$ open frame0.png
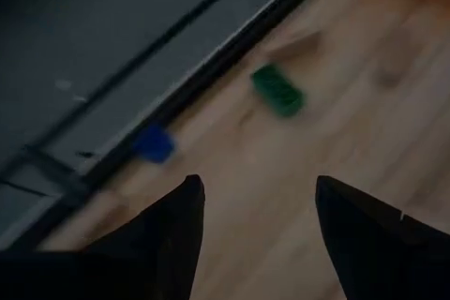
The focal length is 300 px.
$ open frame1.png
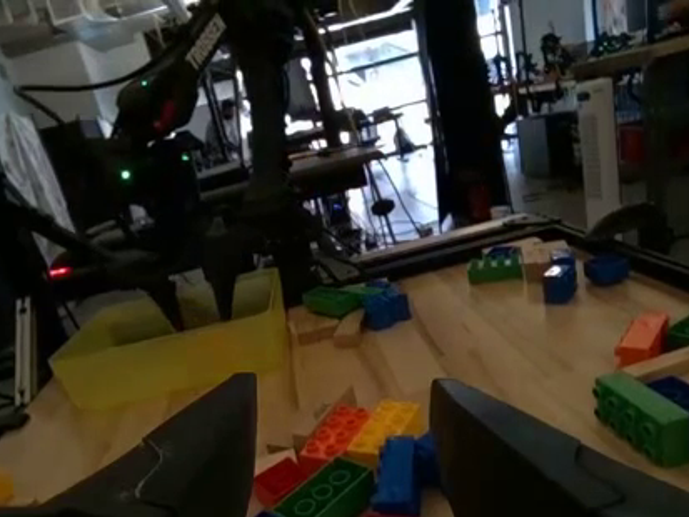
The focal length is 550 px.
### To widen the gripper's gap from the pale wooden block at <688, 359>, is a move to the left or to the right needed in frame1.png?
Left

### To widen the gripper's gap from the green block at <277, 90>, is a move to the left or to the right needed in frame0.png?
Left

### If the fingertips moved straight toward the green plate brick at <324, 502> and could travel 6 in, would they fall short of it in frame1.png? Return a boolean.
True

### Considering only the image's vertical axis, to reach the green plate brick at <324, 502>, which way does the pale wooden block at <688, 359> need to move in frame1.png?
Down

